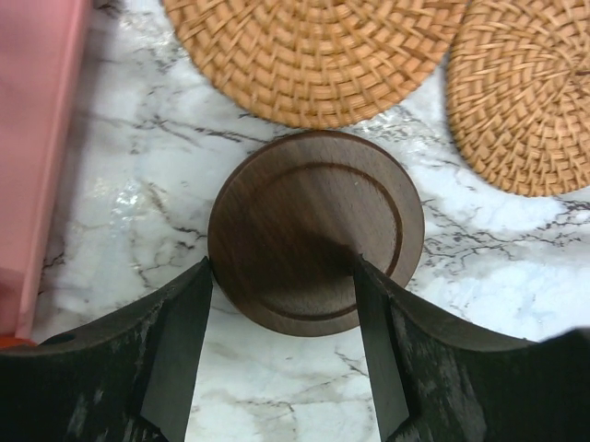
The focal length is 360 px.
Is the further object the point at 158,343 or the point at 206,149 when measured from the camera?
the point at 206,149

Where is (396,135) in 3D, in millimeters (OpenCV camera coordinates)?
(40, -35, 144)

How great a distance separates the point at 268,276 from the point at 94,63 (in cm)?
10.0

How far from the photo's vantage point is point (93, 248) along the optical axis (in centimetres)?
14.4

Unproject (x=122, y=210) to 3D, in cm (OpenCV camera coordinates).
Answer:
(-6.9, -0.5, 14.1)

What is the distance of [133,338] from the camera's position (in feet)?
0.261

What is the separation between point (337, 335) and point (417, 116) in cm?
10.4

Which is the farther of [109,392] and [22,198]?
[22,198]

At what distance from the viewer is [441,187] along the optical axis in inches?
6.05

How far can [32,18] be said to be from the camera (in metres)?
0.115

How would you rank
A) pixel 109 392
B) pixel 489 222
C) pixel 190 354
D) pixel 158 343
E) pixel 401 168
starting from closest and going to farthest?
pixel 109 392
pixel 158 343
pixel 190 354
pixel 401 168
pixel 489 222

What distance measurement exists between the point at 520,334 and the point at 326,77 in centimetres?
16.3

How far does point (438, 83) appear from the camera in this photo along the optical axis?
13.9cm

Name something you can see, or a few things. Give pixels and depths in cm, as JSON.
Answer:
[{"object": "pink tray", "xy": [37, 138], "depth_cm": 12.6}, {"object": "dark brown coaster", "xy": [313, 230], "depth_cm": 14.5}]

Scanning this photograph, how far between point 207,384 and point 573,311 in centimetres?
18.9

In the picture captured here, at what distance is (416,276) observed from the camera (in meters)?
0.167

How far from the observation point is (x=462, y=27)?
0.130 metres

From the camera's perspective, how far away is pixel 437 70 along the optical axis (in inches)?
5.39
